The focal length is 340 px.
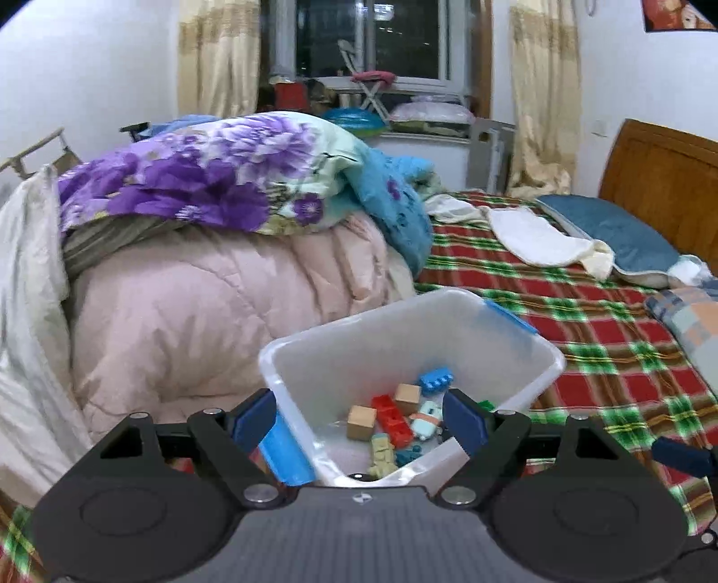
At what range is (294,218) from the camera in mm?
376

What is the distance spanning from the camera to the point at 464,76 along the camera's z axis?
1.900m

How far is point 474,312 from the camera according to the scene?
40.2 cm

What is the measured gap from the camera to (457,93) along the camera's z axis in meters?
1.924

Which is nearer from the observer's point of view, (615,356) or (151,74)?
(615,356)

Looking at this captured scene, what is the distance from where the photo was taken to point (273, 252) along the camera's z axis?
1.266ft

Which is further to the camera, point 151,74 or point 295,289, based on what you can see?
point 151,74

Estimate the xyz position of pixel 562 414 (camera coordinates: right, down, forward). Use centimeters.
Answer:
(29.0, 13.5, 40.1)

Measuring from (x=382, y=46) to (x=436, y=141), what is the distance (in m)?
0.998

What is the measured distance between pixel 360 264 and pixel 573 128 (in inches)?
77.64

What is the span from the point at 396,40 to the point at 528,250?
212.2 centimetres

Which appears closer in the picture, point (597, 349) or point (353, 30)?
point (597, 349)

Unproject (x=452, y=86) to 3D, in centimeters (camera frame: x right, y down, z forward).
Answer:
(68.5, -171.1, 196.3)

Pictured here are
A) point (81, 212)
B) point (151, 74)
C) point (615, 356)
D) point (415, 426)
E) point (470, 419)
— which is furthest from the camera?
point (151, 74)

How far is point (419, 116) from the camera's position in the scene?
1.751 meters

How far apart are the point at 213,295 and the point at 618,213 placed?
1.290 m

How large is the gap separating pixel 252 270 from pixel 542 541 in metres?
0.367

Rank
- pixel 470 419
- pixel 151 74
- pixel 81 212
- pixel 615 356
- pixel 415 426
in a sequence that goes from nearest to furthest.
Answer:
pixel 470 419, pixel 81 212, pixel 415 426, pixel 615 356, pixel 151 74

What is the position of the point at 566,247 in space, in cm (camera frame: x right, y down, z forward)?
(61.5, -21.2, 83.9)

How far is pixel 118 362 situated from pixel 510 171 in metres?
2.065

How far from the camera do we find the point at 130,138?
4.120ft

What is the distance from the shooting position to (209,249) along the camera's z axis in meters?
0.336

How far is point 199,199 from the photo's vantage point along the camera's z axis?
1.017 feet
